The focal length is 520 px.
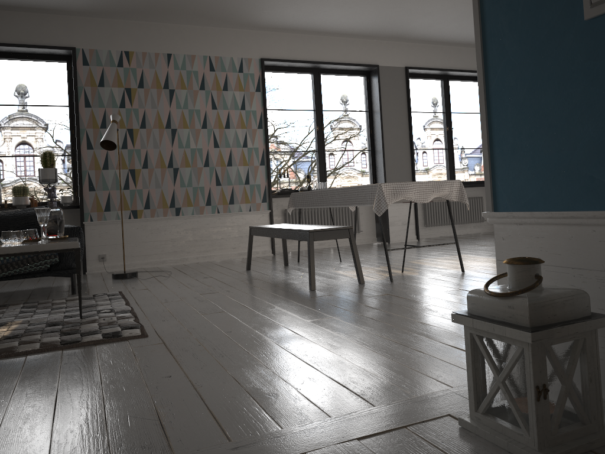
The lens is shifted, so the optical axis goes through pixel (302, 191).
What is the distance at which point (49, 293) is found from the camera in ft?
15.1

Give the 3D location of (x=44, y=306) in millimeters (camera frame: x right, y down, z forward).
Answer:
(-1914, 855, 3880)

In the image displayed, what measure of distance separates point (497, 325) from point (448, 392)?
1.71 feet

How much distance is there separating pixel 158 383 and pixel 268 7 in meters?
5.10

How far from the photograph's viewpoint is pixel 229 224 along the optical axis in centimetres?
672

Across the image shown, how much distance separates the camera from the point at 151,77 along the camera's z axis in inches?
253

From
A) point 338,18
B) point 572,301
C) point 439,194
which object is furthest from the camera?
point 338,18

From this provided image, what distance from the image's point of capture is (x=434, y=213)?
8.21 meters

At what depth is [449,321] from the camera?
2743 millimetres

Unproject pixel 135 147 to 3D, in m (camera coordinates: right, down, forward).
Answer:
(-2.01, -0.53, 6.31)

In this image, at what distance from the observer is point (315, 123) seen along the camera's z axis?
751 centimetres

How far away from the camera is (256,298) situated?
149 inches

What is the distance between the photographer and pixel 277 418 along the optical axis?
1.63m

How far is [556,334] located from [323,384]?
2.97ft

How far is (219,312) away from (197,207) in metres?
3.37

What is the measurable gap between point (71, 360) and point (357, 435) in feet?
5.08

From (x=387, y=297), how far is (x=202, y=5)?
4152 millimetres

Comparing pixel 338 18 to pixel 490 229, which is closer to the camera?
pixel 338 18

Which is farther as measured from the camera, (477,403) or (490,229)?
(490,229)

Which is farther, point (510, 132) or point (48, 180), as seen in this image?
point (48, 180)

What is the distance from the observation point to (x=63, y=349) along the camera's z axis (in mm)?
2635

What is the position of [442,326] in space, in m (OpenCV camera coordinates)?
(0.71, 0.68, 2.64)

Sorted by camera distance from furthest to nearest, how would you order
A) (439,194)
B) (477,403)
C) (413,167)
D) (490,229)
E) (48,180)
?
(490,229)
(413,167)
(48,180)
(439,194)
(477,403)
